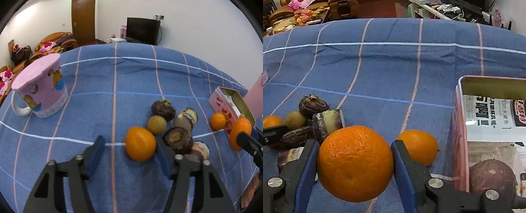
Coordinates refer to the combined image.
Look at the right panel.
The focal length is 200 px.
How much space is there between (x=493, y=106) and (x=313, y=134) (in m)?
0.205

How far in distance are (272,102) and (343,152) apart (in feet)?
0.758

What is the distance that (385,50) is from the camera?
282mm

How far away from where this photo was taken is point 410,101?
0.810 ft

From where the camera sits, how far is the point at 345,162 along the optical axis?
9.6 centimetres

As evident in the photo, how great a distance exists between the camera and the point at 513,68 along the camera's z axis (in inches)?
9.12

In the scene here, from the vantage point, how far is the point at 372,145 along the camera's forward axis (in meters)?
0.103

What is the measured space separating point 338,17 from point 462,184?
10.802 feet

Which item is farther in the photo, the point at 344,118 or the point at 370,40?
the point at 370,40

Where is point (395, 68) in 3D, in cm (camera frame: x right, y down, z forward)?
(0.3, -5.4, 27.6)

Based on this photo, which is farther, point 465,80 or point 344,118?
point 344,118

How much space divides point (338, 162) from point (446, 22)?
0.258 metres

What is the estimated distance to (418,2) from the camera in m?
1.854

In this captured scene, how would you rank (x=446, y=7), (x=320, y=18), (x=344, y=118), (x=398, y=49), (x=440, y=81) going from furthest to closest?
(x=320, y=18) → (x=446, y=7) → (x=398, y=49) → (x=440, y=81) → (x=344, y=118)

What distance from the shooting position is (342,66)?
0.300 m

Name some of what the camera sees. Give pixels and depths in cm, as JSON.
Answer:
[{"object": "dark fruit", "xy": [492, 176], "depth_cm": 11.2}]

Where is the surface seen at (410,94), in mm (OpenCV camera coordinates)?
(21, -15, 255)

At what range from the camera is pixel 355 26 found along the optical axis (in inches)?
12.16
